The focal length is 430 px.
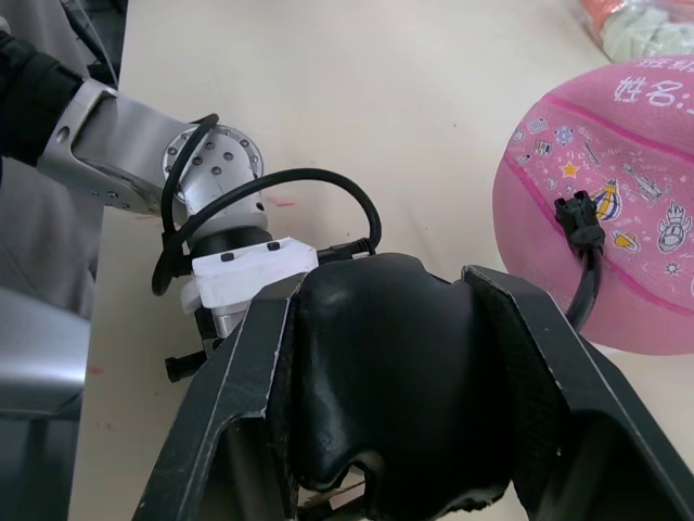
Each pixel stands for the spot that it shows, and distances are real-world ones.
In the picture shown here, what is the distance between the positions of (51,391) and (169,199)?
0.937 feet

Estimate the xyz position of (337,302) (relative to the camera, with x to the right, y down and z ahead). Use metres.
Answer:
(-0.002, 0.009, 0.076)

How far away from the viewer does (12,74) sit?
214 mm

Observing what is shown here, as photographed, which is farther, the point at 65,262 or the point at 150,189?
the point at 65,262

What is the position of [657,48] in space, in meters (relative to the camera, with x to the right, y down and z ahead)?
(0.382, -0.252, 0.513)

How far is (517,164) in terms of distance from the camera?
267 mm

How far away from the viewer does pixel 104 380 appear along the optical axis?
25.0 cm

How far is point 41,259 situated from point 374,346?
0.75 m

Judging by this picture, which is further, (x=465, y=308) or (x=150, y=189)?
(x=150, y=189)

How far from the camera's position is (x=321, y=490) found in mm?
65

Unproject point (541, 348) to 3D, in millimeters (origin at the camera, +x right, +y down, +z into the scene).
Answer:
(28, 14, 62)

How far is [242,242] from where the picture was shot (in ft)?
0.76

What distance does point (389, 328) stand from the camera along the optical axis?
2.86 inches

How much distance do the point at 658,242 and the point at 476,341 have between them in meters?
0.18

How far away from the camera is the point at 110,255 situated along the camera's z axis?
305mm

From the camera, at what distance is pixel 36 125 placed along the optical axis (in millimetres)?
223

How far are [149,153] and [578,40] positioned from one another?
62.9 cm

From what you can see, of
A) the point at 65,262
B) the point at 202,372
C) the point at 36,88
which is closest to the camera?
the point at 202,372

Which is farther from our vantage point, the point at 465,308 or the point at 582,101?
the point at 582,101

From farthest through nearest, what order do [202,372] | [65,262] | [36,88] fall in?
[65,262], [36,88], [202,372]

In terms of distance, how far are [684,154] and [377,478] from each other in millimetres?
219

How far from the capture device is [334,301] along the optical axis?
0.249 feet

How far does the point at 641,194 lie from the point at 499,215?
8.8 centimetres
